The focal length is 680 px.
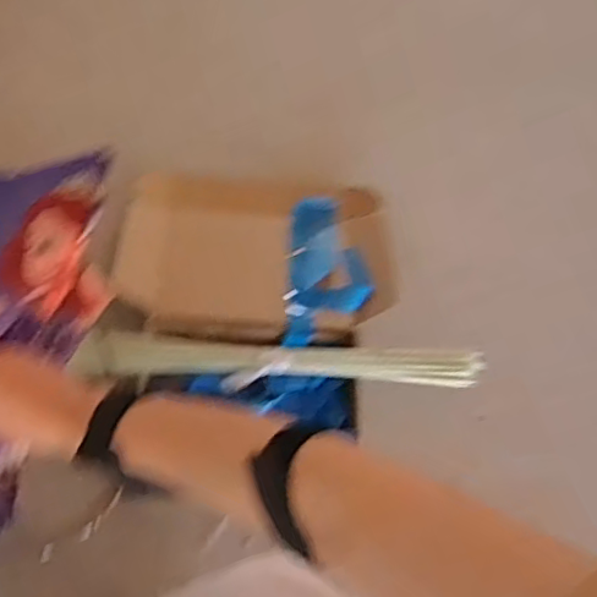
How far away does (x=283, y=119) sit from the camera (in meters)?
1.277

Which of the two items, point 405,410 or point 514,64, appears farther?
point 405,410

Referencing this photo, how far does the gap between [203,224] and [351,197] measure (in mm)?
291

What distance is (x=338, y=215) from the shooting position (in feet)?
4.161

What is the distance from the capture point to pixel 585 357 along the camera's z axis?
1.041 m

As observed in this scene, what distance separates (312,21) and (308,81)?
9.6cm

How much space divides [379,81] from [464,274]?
13.65 inches

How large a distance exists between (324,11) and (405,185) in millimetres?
318

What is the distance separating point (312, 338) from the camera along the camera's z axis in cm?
106.6

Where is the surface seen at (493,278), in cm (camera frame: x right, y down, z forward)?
(29.4, -2.8, 112.8)

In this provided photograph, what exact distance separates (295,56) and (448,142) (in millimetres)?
312

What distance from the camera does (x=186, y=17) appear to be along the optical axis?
125.1 centimetres

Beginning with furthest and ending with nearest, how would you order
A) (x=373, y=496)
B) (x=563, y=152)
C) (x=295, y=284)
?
(x=295, y=284)
(x=563, y=152)
(x=373, y=496)

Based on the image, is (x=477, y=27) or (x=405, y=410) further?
(x=405, y=410)

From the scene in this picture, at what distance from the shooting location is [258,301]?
1.321m

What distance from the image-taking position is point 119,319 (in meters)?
0.987

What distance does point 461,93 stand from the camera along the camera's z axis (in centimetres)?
111.1

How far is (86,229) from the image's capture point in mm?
668

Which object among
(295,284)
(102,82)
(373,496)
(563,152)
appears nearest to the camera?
(373,496)

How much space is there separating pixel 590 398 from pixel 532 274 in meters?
0.194

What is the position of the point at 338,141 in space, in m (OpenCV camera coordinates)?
(0.061, -0.276, 1.254)

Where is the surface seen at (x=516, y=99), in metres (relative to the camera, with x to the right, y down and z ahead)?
(0.301, -0.280, 1.053)
